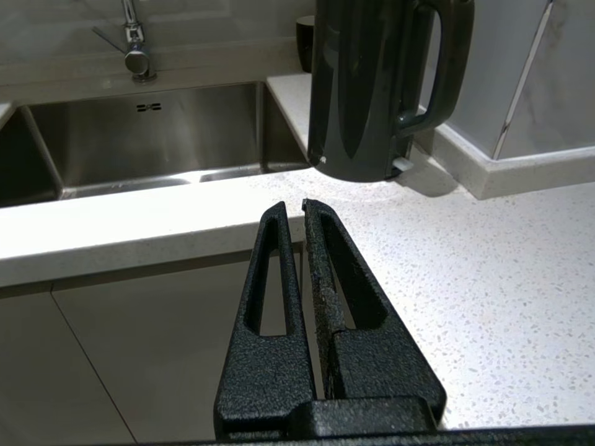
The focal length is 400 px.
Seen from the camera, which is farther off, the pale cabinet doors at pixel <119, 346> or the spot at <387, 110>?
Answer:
the pale cabinet doors at pixel <119, 346>
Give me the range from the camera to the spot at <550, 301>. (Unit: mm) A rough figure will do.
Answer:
363 mm
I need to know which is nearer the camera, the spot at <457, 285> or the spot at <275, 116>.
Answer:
the spot at <457, 285>
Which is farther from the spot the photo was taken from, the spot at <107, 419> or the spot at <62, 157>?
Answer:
the spot at <62, 157>
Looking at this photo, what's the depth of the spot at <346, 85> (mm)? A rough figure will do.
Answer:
447 mm
